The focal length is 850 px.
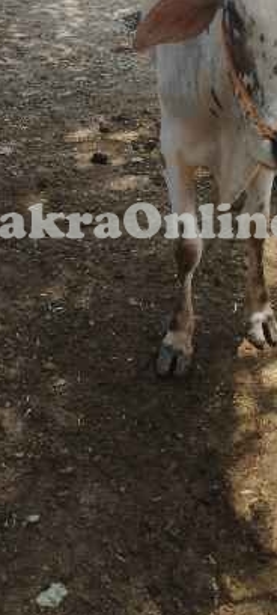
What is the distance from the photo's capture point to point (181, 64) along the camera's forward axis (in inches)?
114

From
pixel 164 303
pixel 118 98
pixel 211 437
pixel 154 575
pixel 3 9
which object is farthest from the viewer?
pixel 3 9

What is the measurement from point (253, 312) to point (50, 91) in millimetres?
2897

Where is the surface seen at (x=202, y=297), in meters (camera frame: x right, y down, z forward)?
(0.28, -0.04, 3.73)

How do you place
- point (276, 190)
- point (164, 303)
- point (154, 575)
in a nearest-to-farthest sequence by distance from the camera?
point (154, 575), point (164, 303), point (276, 190)

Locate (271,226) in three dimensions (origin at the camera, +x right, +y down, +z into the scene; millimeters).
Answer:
(677, -409, 4265)

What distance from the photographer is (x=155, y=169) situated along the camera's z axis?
4.69m

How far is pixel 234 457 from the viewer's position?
9.58 feet

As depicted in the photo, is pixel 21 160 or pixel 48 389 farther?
pixel 21 160

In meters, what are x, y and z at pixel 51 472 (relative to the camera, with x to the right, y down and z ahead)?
(-0.28, 0.54, 2.86)

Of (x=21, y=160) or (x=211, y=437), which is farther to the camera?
(x=21, y=160)

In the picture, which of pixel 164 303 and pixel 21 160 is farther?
pixel 21 160

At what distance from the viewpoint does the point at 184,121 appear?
2.99 m

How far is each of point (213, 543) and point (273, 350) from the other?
101 cm

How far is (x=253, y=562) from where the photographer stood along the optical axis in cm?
257

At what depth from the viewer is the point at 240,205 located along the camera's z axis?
4.28 meters

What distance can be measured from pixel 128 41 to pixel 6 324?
3.87 meters

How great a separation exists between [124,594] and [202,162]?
148cm

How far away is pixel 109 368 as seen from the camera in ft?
10.8

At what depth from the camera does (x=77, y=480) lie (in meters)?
2.83

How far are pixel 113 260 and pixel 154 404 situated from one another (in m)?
1.01

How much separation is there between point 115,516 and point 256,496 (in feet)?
1.50

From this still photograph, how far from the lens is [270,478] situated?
284cm
